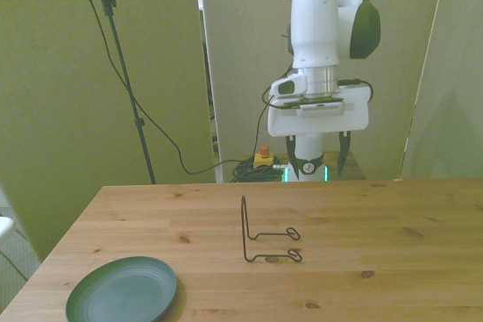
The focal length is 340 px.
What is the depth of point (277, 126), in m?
0.692
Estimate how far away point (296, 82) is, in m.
0.638
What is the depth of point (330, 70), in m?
0.621
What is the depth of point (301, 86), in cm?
63.9
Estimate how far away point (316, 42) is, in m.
0.600
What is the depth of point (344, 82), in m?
0.663
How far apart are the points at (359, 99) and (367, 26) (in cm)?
13.5
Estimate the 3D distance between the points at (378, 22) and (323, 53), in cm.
14.9
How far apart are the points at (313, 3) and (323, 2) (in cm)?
1.6
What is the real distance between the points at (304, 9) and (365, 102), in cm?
20.1
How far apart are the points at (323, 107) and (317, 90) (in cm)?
4.8
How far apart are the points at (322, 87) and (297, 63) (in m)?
0.066
